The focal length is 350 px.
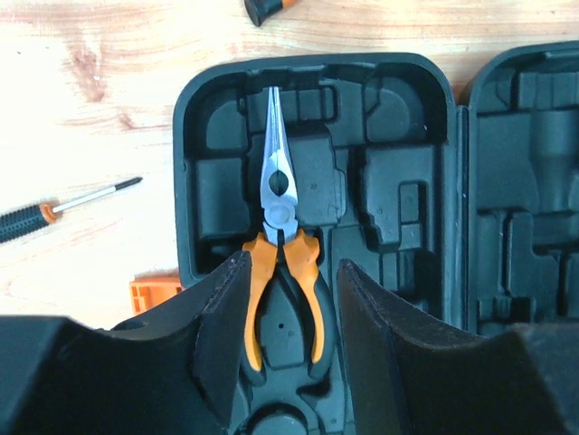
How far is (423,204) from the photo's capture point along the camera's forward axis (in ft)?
0.643

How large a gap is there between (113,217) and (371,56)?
16.2 centimetres

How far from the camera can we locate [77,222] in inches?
7.71

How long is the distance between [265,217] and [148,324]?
0.343ft

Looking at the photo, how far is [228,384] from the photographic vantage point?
0.346 ft

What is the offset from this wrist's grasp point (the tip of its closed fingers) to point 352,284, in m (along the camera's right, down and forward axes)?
(0.019, 0.001, -0.039)

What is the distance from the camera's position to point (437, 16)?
0.206 metres

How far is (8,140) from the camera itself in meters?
0.185

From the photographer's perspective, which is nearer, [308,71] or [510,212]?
[308,71]

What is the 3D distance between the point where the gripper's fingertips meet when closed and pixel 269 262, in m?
0.032

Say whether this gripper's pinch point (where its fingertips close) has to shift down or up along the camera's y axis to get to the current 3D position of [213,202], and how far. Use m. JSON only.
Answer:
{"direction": "up", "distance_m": 0.028}

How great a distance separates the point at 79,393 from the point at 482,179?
0.216 m

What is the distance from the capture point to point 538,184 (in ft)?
0.685

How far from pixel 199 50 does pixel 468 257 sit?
18.8 centimetres

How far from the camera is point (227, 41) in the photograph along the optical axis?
0.192 m

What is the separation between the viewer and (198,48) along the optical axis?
7.51 inches

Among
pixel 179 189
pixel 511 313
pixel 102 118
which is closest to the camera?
pixel 179 189

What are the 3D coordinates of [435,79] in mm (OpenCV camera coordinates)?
(72, -72, 180)

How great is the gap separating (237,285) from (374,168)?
107 millimetres

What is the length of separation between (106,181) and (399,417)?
0.189 metres

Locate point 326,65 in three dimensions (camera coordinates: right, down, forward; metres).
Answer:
(0.015, -0.075, 0.171)

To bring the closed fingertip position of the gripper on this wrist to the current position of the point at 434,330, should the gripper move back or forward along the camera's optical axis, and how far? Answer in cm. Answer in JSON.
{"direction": "back", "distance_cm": 7.6}

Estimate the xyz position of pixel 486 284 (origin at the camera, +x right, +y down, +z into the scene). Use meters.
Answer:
(0.113, 0.037, 0.207)

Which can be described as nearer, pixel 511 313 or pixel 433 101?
pixel 433 101

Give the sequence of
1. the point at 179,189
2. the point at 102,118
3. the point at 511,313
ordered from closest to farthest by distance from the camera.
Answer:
the point at 179,189 < the point at 102,118 < the point at 511,313

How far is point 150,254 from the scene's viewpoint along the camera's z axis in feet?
0.670

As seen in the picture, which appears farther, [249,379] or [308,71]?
[249,379]
